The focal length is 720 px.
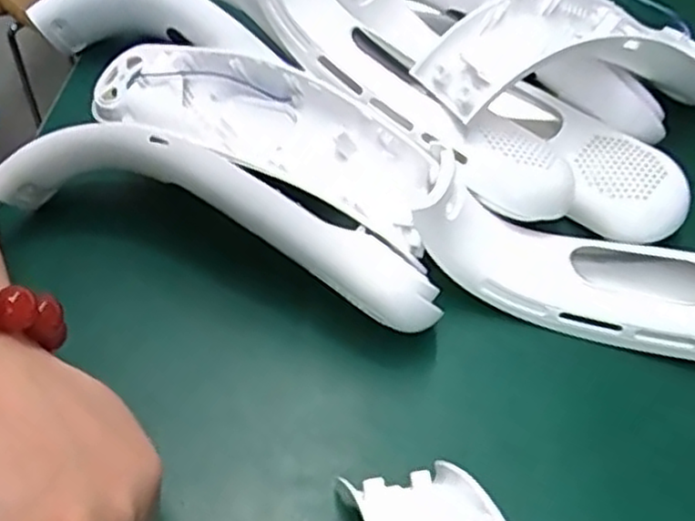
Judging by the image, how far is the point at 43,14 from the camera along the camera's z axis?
0.38 meters

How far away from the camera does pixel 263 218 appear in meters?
0.28

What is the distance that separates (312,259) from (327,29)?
11.5 centimetres

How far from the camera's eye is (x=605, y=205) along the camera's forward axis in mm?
339

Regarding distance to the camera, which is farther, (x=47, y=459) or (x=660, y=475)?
(x=660, y=475)

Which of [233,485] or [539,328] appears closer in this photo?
[233,485]

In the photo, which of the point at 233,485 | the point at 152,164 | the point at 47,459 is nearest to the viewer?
the point at 47,459

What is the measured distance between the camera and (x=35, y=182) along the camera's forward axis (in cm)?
30.8

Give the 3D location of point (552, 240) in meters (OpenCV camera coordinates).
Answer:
(0.092, -0.009, 0.328)

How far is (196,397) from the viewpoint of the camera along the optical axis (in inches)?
11.31

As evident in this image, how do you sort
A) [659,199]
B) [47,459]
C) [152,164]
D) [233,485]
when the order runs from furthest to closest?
[659,199]
[152,164]
[233,485]
[47,459]

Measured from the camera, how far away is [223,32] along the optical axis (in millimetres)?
348

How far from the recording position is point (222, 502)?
0.26m

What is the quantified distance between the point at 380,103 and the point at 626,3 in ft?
0.46

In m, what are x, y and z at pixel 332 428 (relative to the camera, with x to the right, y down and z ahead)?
(-0.006, 0.067, 0.284)

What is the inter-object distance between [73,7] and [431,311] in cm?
25.9

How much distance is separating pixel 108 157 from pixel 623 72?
0.24m

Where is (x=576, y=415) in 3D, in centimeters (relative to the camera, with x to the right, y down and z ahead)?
(9.6, 6.6, 30.9)

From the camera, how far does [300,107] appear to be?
0.32m

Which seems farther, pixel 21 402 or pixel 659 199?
pixel 659 199

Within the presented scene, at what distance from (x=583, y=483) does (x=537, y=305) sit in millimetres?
75

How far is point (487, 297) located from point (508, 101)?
128mm

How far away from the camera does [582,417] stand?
30.9cm
